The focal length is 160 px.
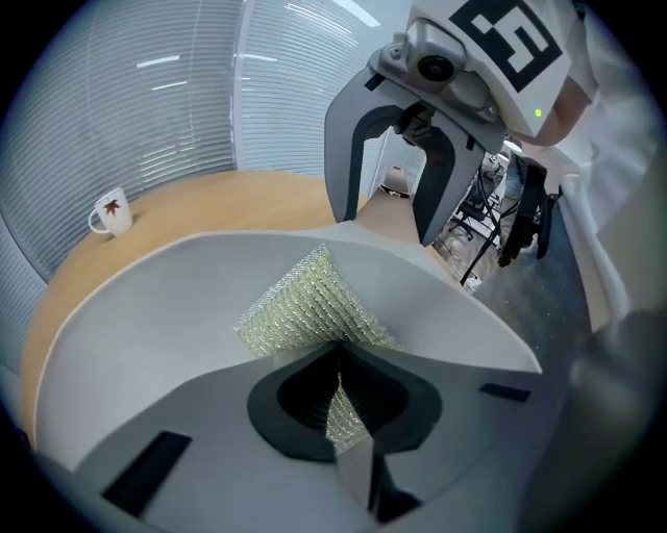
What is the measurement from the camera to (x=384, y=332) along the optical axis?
0.116 meters

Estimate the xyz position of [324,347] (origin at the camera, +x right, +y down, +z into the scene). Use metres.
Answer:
(-0.007, 0.054, 0.096)

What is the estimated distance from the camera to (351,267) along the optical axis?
4.53 inches

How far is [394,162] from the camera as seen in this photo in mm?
1410

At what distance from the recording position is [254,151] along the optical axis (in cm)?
58.1

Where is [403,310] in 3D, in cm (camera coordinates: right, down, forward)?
(5.3, 3.5, 11.3)

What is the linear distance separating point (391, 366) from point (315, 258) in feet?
0.274

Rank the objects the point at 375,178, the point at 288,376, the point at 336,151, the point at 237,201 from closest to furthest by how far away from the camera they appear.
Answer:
1. the point at 288,376
2. the point at 336,151
3. the point at 237,201
4. the point at 375,178

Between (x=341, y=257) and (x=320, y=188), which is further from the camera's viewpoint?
(x=320, y=188)

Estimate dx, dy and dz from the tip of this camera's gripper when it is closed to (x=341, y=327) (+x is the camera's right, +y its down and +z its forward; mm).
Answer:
(-3, -7, 3)

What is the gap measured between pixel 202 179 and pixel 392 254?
66.1 cm

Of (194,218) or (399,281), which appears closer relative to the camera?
(399,281)

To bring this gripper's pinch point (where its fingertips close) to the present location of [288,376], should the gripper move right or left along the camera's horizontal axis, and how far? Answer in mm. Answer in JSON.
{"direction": "left", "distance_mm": 28}

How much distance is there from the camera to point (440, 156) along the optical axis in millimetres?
99

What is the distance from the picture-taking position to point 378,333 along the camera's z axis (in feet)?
0.376

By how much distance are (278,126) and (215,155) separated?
321mm

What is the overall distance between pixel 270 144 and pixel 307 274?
817mm

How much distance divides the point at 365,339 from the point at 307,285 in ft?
0.200

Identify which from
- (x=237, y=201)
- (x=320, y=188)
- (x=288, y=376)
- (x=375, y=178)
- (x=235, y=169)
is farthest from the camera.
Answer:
(x=375, y=178)

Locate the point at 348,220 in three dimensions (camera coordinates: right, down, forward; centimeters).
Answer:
(1.1, -3.4, 11.6)

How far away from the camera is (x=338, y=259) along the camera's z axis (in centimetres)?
11.5

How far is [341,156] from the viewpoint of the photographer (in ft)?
0.304

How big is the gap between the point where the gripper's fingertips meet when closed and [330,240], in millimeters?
72

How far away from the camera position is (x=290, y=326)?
0.361ft

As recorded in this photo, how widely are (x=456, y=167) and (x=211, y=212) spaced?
0.385m

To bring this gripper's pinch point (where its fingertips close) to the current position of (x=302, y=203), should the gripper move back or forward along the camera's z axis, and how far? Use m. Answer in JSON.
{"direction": "forward", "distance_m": 0.224}

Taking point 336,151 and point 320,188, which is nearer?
point 336,151
